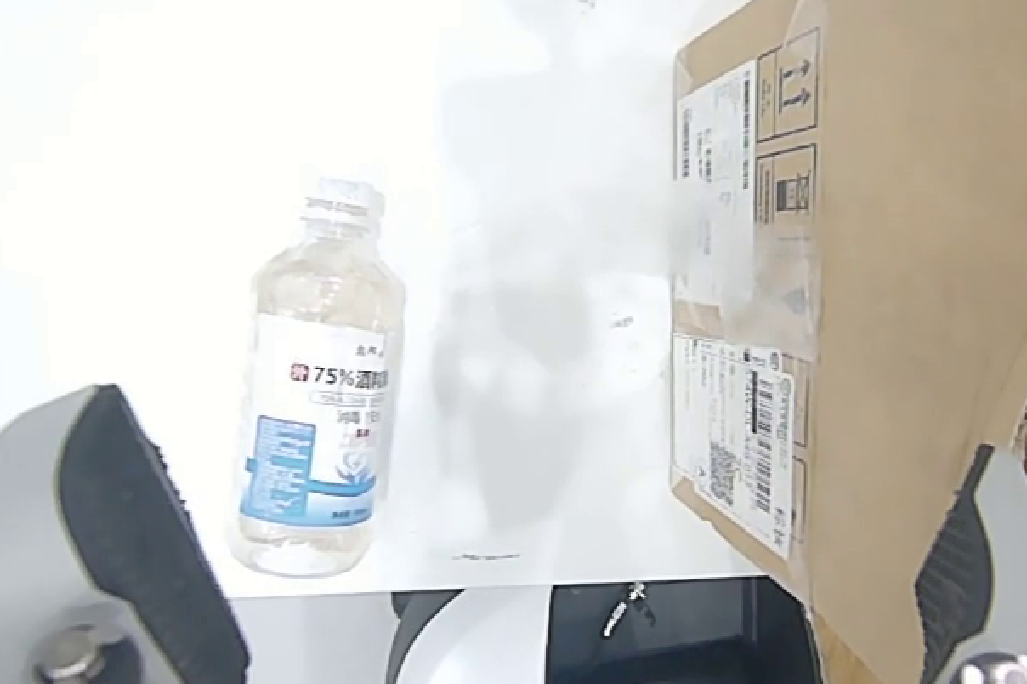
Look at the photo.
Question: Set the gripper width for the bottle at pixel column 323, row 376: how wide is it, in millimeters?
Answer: 69 mm

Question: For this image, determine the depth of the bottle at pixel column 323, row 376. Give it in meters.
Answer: 0.353 m

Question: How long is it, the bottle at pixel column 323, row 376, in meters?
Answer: 0.180 m

